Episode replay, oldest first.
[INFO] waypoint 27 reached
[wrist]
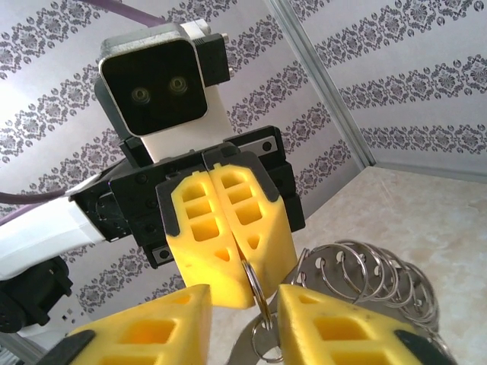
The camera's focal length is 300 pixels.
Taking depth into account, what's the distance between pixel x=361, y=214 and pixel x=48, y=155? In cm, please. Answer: 75.2 cm
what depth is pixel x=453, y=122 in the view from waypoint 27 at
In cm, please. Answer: 59.7 cm
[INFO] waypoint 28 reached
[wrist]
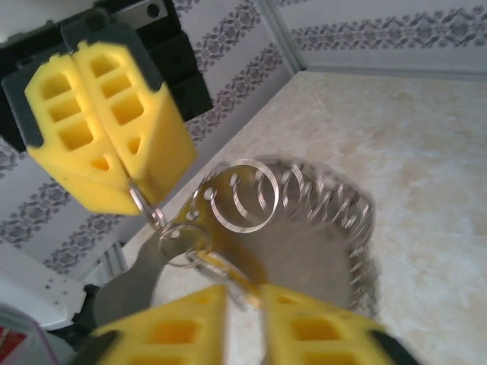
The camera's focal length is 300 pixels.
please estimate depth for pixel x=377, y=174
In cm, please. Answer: 49.4 cm
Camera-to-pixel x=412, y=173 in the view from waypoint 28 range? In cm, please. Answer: 46.0 cm
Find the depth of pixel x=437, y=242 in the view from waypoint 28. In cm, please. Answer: 37.7 cm
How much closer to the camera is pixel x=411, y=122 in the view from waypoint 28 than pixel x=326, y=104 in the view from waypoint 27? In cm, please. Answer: 34.6 cm
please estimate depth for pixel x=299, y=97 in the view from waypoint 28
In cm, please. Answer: 78.1 cm
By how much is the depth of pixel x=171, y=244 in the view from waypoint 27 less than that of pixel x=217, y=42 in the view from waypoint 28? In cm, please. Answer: 66.2 cm
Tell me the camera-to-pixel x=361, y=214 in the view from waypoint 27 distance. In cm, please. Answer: 72.3 cm
